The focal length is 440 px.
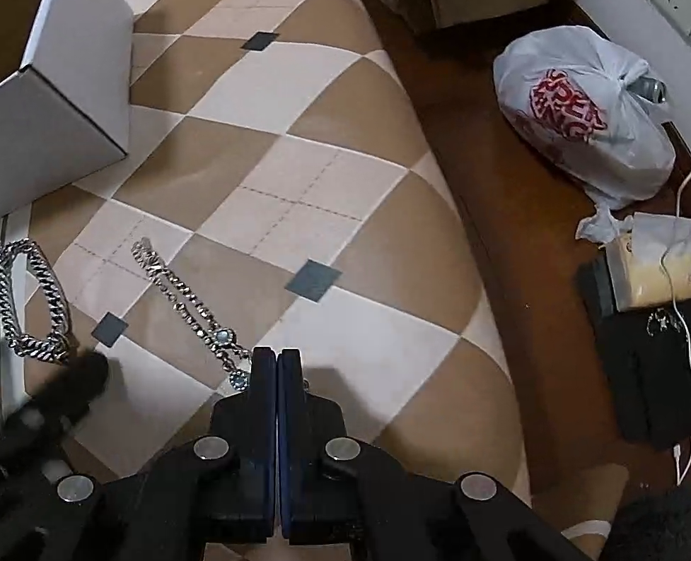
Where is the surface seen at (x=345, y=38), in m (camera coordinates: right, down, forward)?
(0.003, -0.107, 0.173)

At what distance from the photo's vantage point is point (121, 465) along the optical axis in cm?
13.8

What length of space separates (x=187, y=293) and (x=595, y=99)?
49.5 cm

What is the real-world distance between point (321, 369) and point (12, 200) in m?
0.179

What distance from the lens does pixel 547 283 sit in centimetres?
56.0

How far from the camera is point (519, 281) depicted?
567 mm

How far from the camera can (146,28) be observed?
20.2cm

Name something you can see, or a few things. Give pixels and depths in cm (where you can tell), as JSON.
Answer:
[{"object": "white plastic bag", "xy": [582, 115], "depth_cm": 43.2}, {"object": "tissue pack", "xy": [653, 264]}, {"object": "blue pendant", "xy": [240, 379]}]

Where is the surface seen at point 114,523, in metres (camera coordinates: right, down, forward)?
(-0.039, 0.044, 0.061)

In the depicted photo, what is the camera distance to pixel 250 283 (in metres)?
0.149

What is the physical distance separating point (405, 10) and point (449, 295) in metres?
0.663

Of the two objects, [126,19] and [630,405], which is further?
[630,405]

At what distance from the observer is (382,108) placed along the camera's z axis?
0.160 m

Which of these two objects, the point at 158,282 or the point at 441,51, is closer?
the point at 158,282

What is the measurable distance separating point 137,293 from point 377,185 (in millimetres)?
100

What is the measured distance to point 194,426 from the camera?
13.9cm

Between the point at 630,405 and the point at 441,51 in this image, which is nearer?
the point at 630,405

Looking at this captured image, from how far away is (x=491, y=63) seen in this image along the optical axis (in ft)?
2.157
